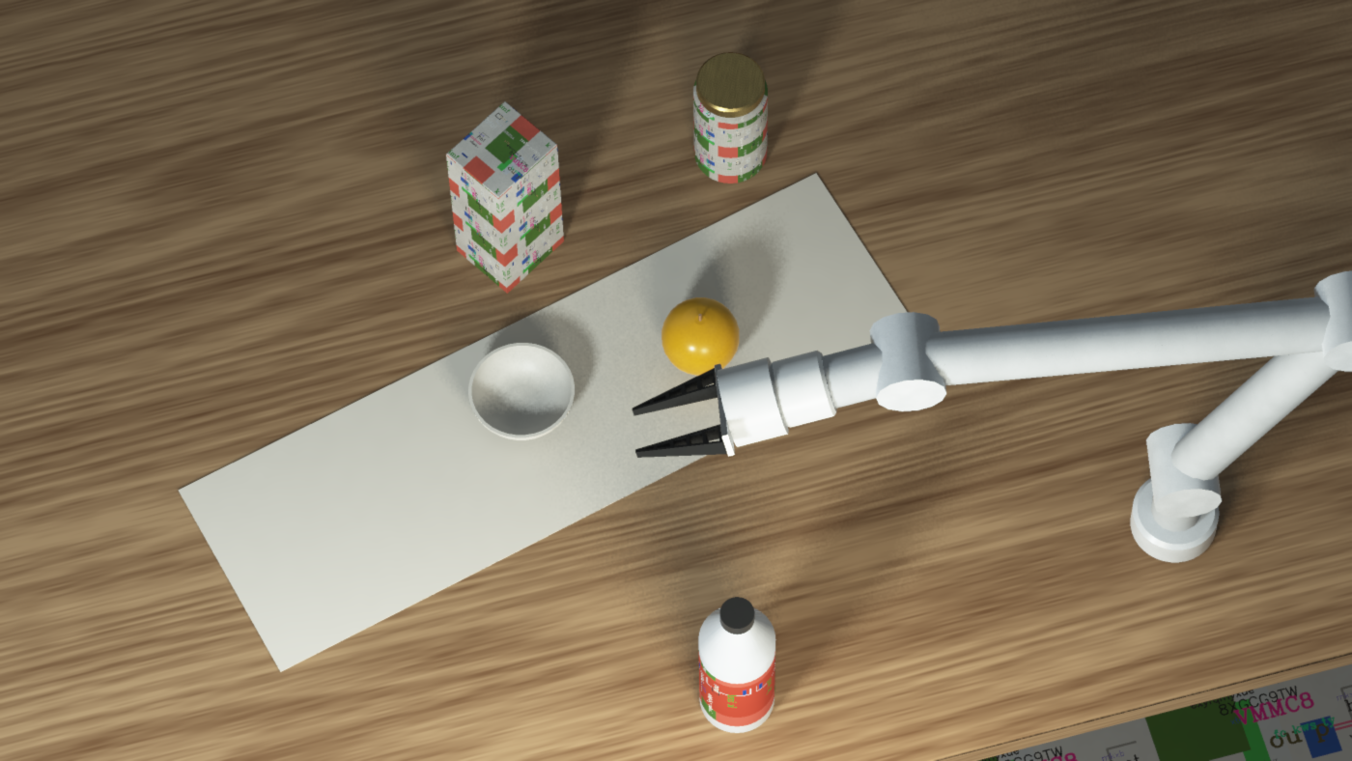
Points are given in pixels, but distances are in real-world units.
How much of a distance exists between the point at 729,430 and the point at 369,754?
477 mm

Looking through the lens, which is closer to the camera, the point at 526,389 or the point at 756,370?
the point at 756,370

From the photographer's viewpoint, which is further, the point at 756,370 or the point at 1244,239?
the point at 1244,239

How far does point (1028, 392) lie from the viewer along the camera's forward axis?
4343mm

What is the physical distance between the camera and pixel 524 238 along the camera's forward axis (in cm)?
433.8

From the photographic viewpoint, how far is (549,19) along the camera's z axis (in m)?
4.527

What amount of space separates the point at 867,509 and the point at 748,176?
359 mm

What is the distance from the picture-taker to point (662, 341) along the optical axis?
432.5 centimetres

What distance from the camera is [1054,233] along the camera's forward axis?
14.493 feet

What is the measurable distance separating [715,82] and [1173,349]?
60.1 cm

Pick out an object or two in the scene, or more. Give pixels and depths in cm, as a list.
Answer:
- bowl [521, 391]: 434.3 cm
- jar [730, 118]: 433.5 cm

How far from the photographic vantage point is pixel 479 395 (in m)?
4.330

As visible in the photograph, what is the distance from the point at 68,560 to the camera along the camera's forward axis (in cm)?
427.8

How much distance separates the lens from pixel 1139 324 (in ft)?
12.958

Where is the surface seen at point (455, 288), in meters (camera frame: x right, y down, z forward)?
(-0.207, -0.087, 4.398)

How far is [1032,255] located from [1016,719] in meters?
0.472

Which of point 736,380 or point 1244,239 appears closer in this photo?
point 736,380

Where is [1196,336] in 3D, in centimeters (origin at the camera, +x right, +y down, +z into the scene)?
(43.7, -3.7, 393.6)
